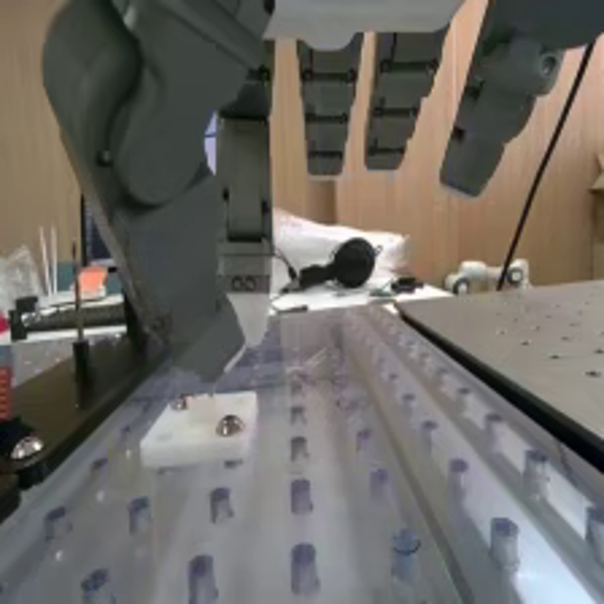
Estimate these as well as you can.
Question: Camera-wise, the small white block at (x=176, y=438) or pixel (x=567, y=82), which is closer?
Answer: the small white block at (x=176, y=438)

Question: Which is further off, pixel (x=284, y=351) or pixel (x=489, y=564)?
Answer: pixel (x=284, y=351)

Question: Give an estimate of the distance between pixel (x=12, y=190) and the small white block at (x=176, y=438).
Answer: 331.9cm

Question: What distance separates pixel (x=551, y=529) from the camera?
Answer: 9.0cm

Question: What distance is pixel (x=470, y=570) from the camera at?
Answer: 8.2cm

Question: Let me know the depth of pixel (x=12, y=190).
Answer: 264.6cm

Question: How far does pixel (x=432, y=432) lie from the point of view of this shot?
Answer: 13.6cm

